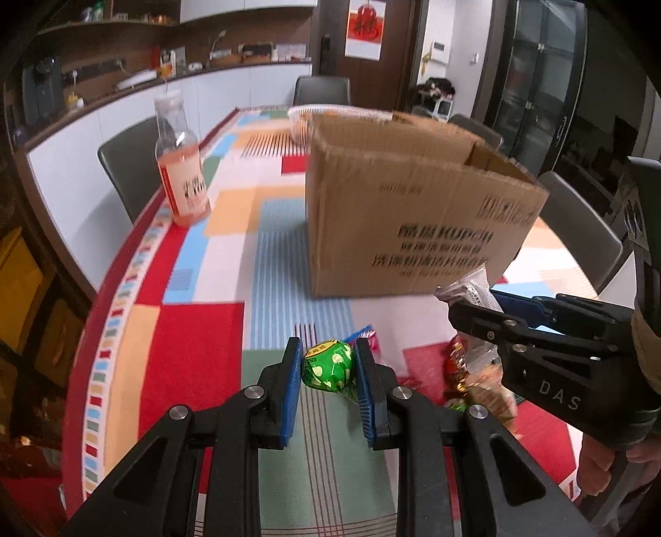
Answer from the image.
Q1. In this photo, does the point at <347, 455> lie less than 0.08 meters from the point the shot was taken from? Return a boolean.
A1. False

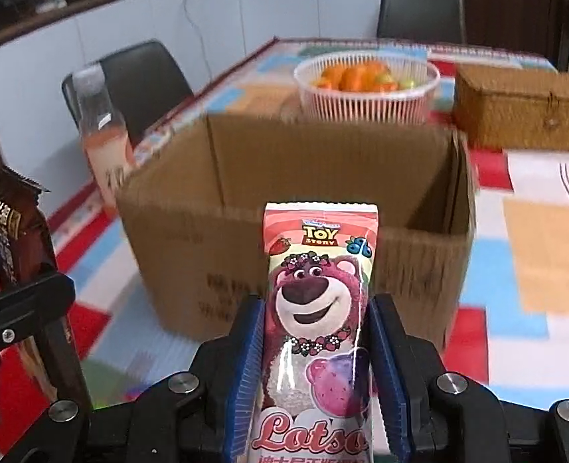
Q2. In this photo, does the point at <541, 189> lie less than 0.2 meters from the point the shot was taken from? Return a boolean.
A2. False

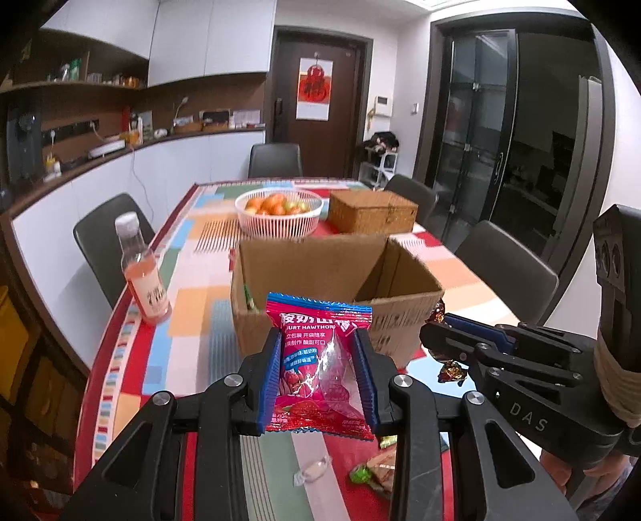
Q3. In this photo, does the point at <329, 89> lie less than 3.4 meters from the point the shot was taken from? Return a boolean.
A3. True

